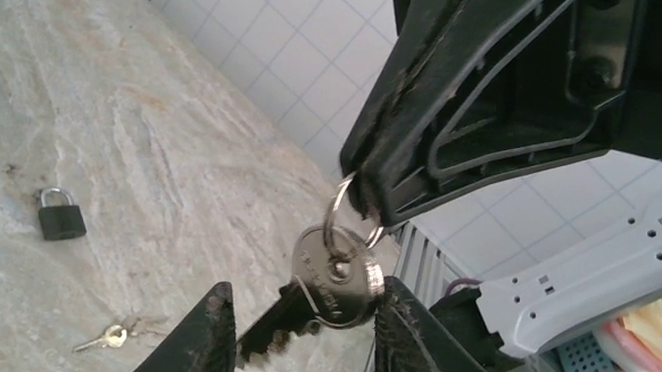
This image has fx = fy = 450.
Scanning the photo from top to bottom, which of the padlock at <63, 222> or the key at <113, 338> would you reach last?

The key.

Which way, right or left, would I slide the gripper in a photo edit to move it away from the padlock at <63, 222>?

Right.

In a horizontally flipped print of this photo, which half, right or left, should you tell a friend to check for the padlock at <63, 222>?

Right.

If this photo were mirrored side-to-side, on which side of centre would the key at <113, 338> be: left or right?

Right.

